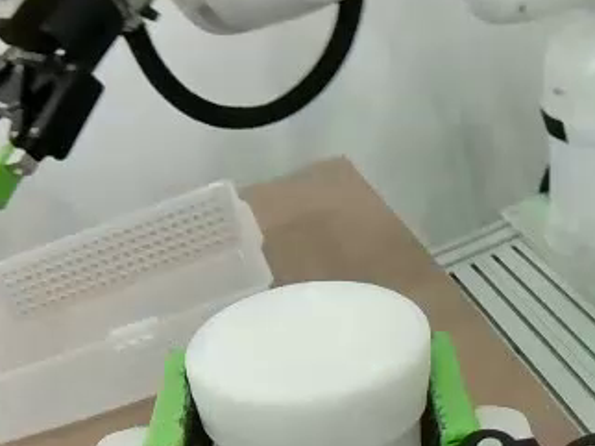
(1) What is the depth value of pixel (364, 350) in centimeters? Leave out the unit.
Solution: 13.4
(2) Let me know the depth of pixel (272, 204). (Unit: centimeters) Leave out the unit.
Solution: 76.4
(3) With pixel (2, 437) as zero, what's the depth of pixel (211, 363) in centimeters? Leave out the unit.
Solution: -37.8
